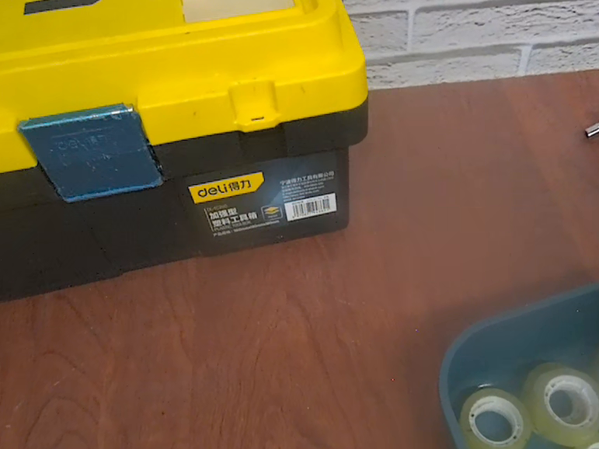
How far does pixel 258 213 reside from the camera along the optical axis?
17.35 inches

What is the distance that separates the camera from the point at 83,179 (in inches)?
14.80

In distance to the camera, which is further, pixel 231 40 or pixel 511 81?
pixel 511 81

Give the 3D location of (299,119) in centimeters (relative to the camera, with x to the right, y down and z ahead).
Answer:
(0.3, -6.2, 36.5)

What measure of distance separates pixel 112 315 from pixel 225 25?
0.236m

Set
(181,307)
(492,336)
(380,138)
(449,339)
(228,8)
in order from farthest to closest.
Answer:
(380,138) > (181,307) > (449,339) > (228,8) > (492,336)

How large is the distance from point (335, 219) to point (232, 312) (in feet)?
0.375

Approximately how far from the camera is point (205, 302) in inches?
17.58

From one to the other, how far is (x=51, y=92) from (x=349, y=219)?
0.804 ft

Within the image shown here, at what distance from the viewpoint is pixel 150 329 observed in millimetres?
436

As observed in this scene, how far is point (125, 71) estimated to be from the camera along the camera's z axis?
0.345 metres

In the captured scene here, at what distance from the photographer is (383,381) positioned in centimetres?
38.0

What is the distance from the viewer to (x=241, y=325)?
42.8 cm

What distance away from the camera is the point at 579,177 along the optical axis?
486mm

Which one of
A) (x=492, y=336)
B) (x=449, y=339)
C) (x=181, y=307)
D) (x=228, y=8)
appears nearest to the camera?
(x=492, y=336)

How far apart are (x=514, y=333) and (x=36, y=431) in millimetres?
350

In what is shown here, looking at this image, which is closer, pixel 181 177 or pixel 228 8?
pixel 228 8

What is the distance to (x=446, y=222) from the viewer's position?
47.0cm

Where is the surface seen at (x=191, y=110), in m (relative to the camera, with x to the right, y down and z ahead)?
(-0.064, -0.063, 0.353)

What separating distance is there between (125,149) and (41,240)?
11.5 centimetres

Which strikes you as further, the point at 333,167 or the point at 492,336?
the point at 333,167

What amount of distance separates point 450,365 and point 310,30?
0.211 m

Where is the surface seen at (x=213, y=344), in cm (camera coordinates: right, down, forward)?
(-6.6, 9.1, 42.0)
